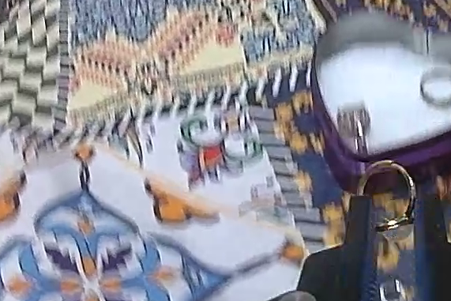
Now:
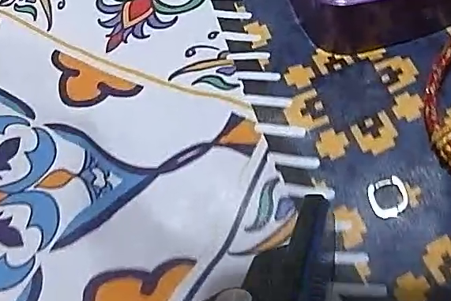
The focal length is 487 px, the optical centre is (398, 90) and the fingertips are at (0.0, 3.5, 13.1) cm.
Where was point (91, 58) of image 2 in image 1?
[177, 192]
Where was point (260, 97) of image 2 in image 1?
[306, 229]
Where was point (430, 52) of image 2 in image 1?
[424, 195]
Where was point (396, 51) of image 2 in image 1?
[399, 194]
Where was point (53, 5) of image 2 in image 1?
[142, 146]
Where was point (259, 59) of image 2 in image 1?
[304, 202]
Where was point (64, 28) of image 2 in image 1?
[153, 166]
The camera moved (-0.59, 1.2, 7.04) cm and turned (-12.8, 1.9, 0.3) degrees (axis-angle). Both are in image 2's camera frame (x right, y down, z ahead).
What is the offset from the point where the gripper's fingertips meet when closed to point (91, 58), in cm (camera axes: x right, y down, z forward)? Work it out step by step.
In image 1: (177, 192)
Lens distortion: too large to triangulate
Depth by eye: about 14.6 cm
Right of the camera: about -10.8 cm
Down from the camera: about -1.1 cm
From the fingertips = (right, down, depth) - fingertips = (-10.8, -1.1, 14.6) - (0.0, 3.5, 13.1) = (-10.8, -4.6, 1.5) cm
Would the fingertips close on that exact spot? no
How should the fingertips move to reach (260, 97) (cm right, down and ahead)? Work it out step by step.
In image 1: (306, 229)
Lens distortion: small
Corrected for the turn = (306, 229) rotated by (12.8, -1.9, -0.3) degrees = (293, 118)
Shift in x = 293 - 260 = 33 px
Pixels from centre = 293 - 398 = -105 px
Depth = (focal length * move right - pixels from centre * move ahead) / shift = (487 * (-0.59) - (-105) * 7.04) / 33 = (-287.33 - (-739.2)) / 33 = 451.87 / 33 = 13.7 cm
Right of the camera = (x - centre x) * depth / focal length = (260 - 398) * 13.7 / 487 = -3.9 cm
Down from the camera = (y - centre y) * depth / focal length = (97 - 90) * 13.7 / 487 = 0.2 cm
From the fingertips = (right, down, depth) - fingertips = (-3.9, 0.2, 13.7) - (0.0, 3.5, 13.1) = (-3.9, -3.3, 0.6) cm
Would the fingertips close on that exact spot? no
